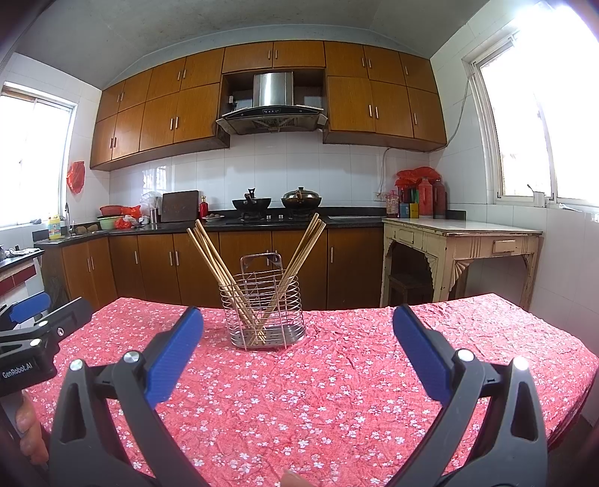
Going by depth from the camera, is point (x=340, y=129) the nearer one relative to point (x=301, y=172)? Yes
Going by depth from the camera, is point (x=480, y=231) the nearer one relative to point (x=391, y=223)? Yes
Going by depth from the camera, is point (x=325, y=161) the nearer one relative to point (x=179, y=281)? No
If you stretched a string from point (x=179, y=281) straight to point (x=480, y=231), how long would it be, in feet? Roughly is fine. 6 ft
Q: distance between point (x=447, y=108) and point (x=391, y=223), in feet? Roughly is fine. 4 ft
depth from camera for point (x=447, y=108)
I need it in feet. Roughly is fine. 5 ft
